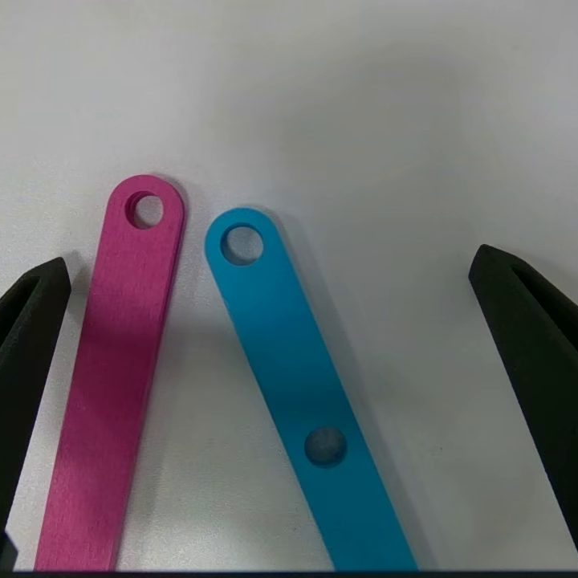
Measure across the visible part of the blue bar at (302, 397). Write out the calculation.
True size ≈ 1.8 cm
Endpoints: (269, 411), (341, 382)
Size in pixels = √((341 − 269)² + (411 − 382)²) = 78 px
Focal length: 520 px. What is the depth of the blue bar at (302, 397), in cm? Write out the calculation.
Distance = focal length × true size ÷ size in pixels = 520 × 1.8 ÷ 78 = 12.0 cm
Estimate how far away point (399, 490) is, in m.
0.13
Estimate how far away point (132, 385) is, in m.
0.12
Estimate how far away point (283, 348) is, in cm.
12.1
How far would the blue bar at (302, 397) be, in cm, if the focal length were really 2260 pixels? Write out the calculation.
Distance = focal length × true size ÷ size in pixels = 2260 × 1.8 ÷ 78 = 52.2 cm
